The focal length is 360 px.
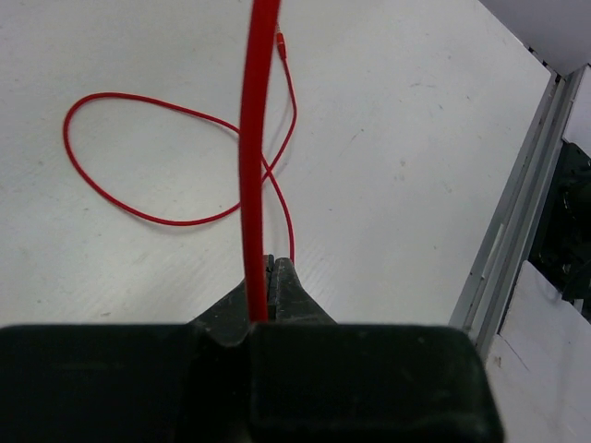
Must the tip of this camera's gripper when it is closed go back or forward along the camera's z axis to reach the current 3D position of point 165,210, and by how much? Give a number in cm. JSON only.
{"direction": "forward", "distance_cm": 8.6}

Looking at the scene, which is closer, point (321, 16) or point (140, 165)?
point (140, 165)

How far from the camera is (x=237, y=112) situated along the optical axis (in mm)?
282

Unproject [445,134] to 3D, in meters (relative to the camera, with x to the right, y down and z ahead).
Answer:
(0.161, -0.093, 0.369)

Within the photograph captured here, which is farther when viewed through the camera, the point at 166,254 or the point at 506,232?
the point at 506,232

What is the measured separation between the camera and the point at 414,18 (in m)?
0.415

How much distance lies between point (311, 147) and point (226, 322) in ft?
0.771

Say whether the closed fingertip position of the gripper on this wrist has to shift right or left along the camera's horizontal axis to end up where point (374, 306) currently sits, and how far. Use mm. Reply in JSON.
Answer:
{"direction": "right", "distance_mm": 70}

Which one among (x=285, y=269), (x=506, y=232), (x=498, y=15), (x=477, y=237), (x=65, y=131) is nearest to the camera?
(x=285, y=269)

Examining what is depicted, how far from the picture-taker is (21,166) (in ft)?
0.692

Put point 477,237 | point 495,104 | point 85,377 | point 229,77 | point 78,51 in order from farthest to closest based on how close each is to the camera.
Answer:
1. point 495,104
2. point 477,237
3. point 229,77
4. point 78,51
5. point 85,377

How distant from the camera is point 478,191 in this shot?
0.360 m

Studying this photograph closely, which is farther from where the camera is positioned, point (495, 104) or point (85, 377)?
point (495, 104)

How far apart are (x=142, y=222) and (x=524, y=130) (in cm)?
44.0

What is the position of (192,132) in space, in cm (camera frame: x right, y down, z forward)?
(-6.9, -6.7, 26.1)

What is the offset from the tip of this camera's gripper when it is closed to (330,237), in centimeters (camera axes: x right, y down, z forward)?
(3.7, -0.7, 12.7)

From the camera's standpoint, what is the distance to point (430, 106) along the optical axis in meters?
0.375

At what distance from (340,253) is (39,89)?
0.758 feet

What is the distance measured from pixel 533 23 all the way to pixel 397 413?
26.71 inches

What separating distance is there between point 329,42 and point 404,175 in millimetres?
148

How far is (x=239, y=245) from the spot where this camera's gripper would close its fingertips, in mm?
101

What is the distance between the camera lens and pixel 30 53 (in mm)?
234

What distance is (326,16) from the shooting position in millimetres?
358

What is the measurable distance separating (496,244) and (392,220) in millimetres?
125

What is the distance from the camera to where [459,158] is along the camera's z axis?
36.5 cm

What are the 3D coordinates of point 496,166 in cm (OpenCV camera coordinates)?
(22.2, -6.3, 38.4)

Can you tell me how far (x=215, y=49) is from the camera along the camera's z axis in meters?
0.293
